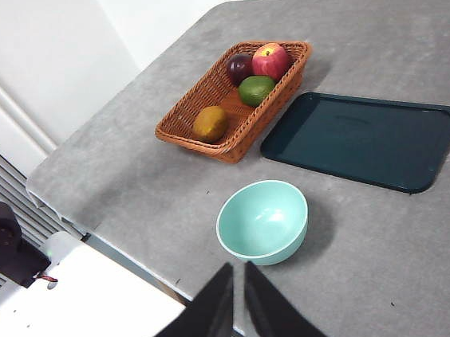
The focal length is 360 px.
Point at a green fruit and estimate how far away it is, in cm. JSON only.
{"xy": [254, 88], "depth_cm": 63.9}
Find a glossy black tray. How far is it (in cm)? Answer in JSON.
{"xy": [387, 144], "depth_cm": 52.2}
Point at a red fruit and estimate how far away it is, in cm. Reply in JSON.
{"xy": [270, 60], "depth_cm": 64.8}
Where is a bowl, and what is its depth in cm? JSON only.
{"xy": [261, 222], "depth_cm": 50.5}
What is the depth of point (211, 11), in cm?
108.1
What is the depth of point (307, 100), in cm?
65.0
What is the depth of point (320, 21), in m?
0.820
